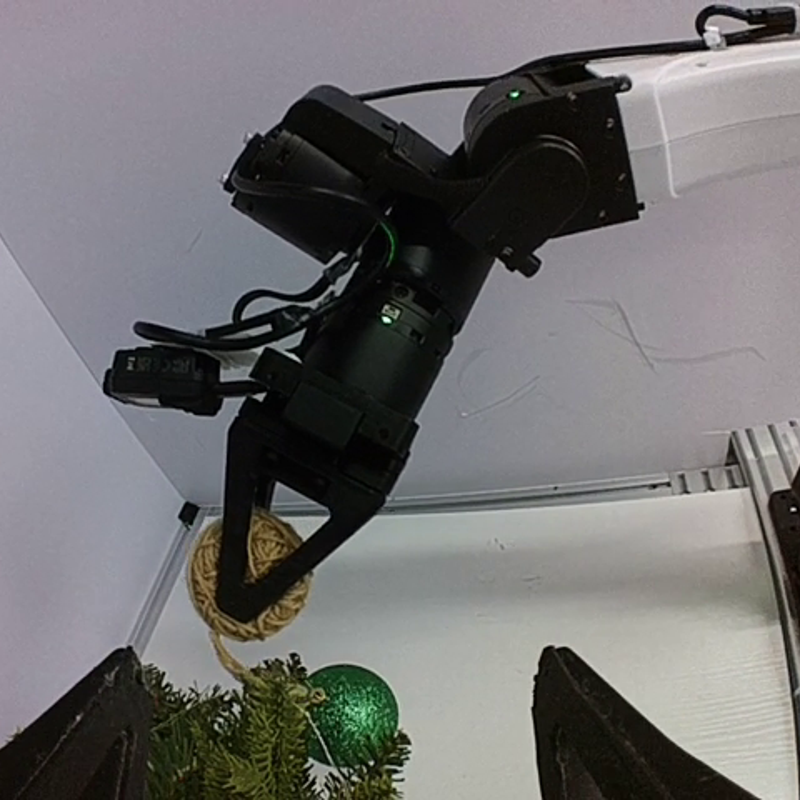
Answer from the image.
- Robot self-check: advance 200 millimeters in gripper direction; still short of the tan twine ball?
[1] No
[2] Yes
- [1]
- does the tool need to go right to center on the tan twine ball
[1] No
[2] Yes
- [1]
